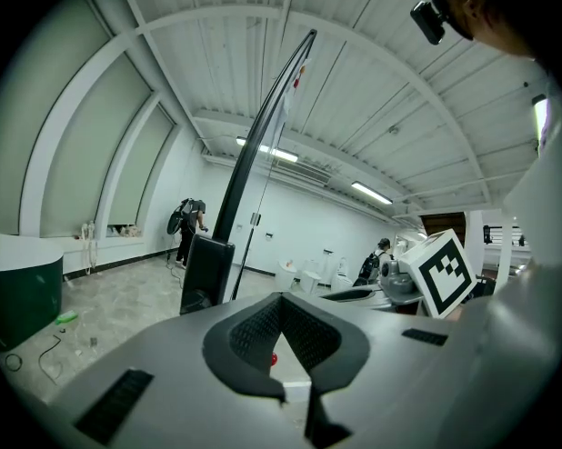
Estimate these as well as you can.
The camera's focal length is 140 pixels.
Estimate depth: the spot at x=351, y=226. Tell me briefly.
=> It's about 4.10 metres away.
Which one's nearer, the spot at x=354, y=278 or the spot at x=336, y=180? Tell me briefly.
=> The spot at x=336, y=180, it seems.
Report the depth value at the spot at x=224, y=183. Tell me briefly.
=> Approximately 3.61 metres.
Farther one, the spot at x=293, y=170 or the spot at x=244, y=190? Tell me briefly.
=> My answer is the spot at x=293, y=170.
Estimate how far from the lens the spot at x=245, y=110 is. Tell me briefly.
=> About 1.91 metres.
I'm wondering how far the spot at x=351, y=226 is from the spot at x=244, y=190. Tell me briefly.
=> About 4.57 metres, straight-line.
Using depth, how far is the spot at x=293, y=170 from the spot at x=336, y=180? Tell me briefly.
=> approx 1.28 metres
